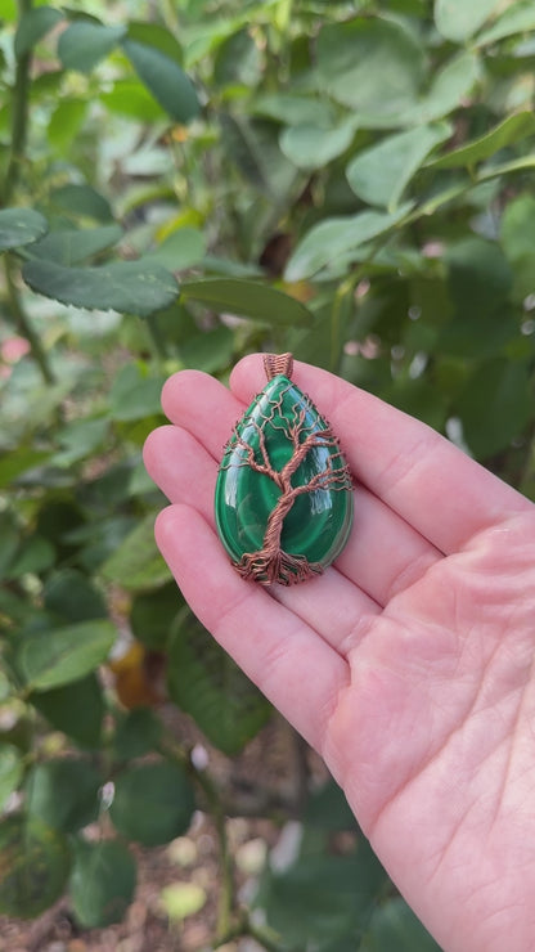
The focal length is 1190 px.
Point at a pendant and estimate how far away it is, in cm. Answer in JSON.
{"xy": [282, 485], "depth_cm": 26.5}
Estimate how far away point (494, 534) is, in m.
0.261
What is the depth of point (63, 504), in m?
0.322
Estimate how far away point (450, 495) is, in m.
0.266
